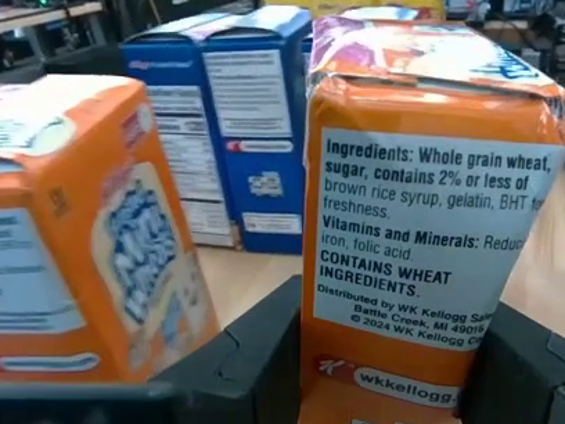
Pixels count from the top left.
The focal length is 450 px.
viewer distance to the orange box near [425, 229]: 6 cm.
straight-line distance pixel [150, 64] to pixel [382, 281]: 19 cm.
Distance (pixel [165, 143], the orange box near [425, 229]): 20 cm.
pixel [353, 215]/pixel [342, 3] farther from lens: Pixel [342, 3].
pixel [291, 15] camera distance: 23 cm.
